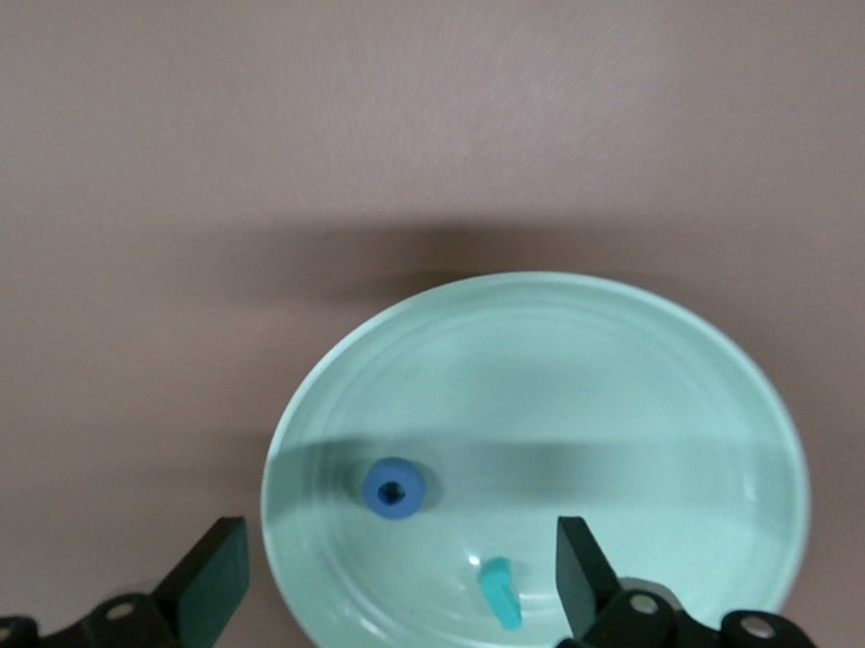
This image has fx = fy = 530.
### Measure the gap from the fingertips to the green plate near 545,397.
From the end effector fingertips to the green plate near 545,397 it is 0.071 meters.

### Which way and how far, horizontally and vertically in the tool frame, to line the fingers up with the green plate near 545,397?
The sideways and vertical offset from the gripper's axis to the green plate near 545,397 is 0.051 meters right and 0.034 meters up.

